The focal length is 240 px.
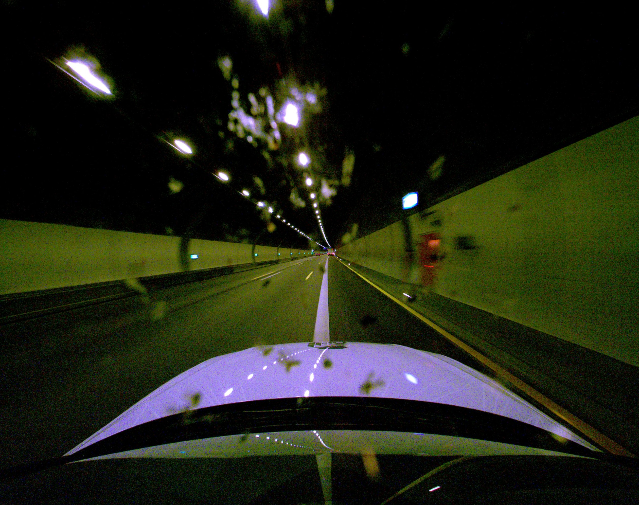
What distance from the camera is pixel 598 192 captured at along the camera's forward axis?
11.1ft

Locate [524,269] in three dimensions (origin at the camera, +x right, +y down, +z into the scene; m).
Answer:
(3.90, 0.36, 4.65)

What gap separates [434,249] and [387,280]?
3431 mm

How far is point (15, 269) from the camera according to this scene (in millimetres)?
9880

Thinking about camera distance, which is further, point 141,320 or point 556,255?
point 141,320

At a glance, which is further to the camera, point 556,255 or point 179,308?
point 179,308

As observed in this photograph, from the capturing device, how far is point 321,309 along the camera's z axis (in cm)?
677

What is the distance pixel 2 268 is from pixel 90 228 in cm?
388

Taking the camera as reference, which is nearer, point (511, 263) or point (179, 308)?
point (511, 263)

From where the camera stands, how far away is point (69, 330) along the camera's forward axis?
5000 millimetres

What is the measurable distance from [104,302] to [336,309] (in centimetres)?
775

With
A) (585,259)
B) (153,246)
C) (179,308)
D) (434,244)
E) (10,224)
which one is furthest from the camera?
(153,246)

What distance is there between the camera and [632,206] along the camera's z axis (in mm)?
3042

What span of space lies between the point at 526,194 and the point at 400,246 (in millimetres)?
8232

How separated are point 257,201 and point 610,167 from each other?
27.3 m

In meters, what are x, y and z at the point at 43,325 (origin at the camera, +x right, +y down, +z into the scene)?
(-6.32, 1.66, 5.39)

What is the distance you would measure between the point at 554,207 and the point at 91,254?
18.9 m

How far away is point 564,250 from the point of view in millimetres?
3916

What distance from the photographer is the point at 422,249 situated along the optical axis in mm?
9791

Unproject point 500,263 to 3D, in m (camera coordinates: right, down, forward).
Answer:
(3.94, 0.27, 5.32)

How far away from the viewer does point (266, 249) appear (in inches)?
1950

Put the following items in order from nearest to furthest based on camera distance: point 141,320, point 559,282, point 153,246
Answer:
point 559,282, point 141,320, point 153,246

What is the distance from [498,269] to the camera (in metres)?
5.39
